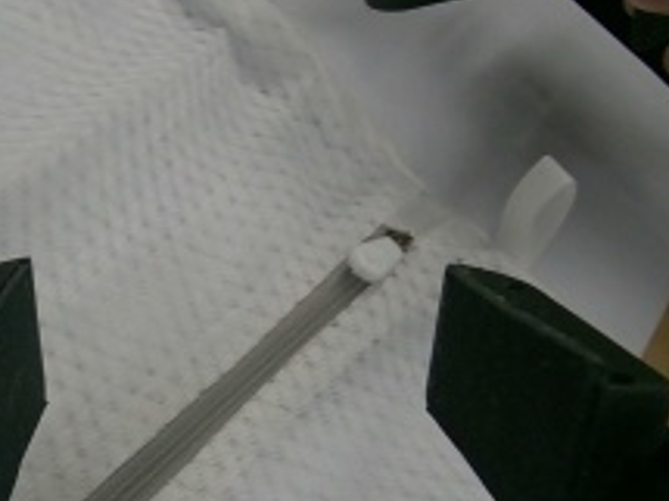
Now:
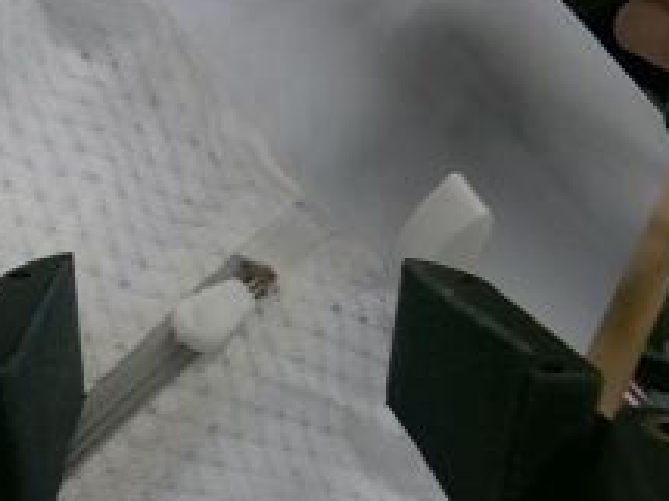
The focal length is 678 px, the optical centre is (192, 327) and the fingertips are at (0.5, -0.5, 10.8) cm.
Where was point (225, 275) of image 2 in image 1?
[378, 236]
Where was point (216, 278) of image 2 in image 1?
[372, 238]
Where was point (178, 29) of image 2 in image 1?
[332, 70]
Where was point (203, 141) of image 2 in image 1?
[353, 148]
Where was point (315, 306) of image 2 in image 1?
[445, 259]
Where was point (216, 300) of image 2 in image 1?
[377, 249]
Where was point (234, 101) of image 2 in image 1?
[372, 120]
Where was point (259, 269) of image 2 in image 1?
[400, 234]
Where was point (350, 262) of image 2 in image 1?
[465, 232]
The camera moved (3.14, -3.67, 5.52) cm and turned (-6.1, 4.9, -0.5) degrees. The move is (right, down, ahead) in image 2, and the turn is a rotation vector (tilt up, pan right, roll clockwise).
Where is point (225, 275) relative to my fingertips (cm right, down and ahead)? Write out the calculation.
Same point in image 1: (378, 236)
Lens distortion: small
With the camera's turn undone = (378, 236) rotated by (6.1, -4.9, 0.5) degrees = (321, 165)
Disparity in y = 165 - 275 = -110 px
Pixels from centre = 165 - 327 = -162 px
Depth = (focal length · move down - pixels from centre · move ahead) / disparity = (678 · (-3.67) - (-162) · 5.52) / (-110) = (-2488.26 - (-894.24)) / (-110) = -1594.02 / (-110) = 14.5 cm
Right of the camera = (x - centre x) · depth / focal length = (225 - 192) · 14.5 / 678 = 0.7 cm
Down from the camera = (y - centre y) · depth / focal length = (275 - 327) · 14.5 / 678 = -1.1 cm
From the fingertips = (right, down, depth) - fingertips = (0.7, -1.1, 14.5) - (0.5, -0.5, 10.8) = (0.2, -0.6, 3.7) cm
Between the fingers? no
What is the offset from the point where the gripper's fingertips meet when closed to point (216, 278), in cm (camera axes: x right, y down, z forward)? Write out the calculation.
Same point in image 1: (372, 238)
Lens distortion: small
With the camera's turn undone = (372, 238) rotated by (6.1, -4.9, 0.5) degrees = (315, 167)
Disparity in y = 167 - 278 = -111 px
Pixels from centre = 167 - 327 = -160 px
Depth = (focal length · move down - pixels from centre · move ahead) / disparity = (678 · (-3.67) - (-160) · 5.52) / (-111) = (-2488.26 - (-883.2)) / (-111) = -1605.06 / (-111) = 14.5 cm
Right of the camera = (x - centre x) · depth / focal length = (216 - 192) · 14.5 / 678 = 0.5 cm
Down from the camera = (y - centre y) · depth / focal length = (278 - 327) · 14.5 / 678 = -1.0 cm
From the fingertips = (right, down, depth) - fingertips = (0.5, -1.0, 14.5) - (0.5, -0.5, 10.8) = (0.0, -0.5, 3.7) cm
Between the fingers? no
